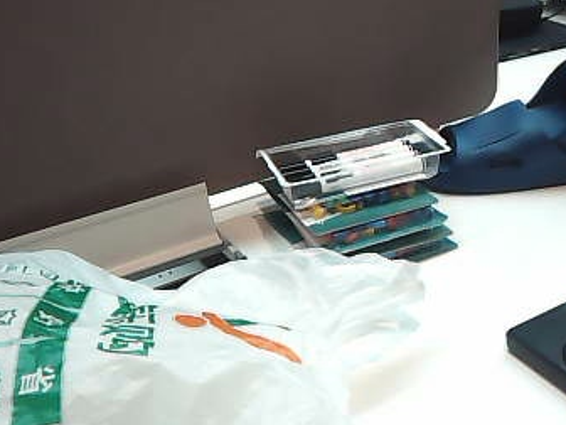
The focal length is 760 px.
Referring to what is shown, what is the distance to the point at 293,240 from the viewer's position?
77.3 centimetres

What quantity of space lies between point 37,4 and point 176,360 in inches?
17.22

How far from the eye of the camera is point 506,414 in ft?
1.675

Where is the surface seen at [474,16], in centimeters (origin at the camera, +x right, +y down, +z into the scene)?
(23.2, -23.9, 90.9)

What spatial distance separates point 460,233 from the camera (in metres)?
0.741

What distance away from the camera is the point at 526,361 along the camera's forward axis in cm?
54.9

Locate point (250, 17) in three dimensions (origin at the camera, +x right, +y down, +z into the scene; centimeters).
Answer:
(-3.3, -19.8, 78.2)

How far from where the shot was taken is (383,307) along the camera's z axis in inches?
20.97

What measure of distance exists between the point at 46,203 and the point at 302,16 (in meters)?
0.319

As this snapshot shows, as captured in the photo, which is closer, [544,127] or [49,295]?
[49,295]

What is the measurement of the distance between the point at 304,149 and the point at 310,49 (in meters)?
0.124

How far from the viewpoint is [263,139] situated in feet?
2.757

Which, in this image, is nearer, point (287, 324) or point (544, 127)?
point (287, 324)

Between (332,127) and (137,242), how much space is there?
0.257 metres

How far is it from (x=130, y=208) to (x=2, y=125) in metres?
0.136

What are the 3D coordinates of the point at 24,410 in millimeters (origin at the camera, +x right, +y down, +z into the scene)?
(-113, 87, 352)

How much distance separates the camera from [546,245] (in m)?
0.699

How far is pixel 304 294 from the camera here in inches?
21.58

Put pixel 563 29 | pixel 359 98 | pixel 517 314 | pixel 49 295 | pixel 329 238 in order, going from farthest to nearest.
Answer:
1. pixel 563 29
2. pixel 359 98
3. pixel 329 238
4. pixel 517 314
5. pixel 49 295

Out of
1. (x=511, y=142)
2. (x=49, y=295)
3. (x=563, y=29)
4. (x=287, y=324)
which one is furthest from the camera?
(x=563, y=29)

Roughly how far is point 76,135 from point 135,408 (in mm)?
444

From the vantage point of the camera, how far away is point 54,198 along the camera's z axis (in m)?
0.762

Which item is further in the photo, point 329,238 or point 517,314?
point 329,238
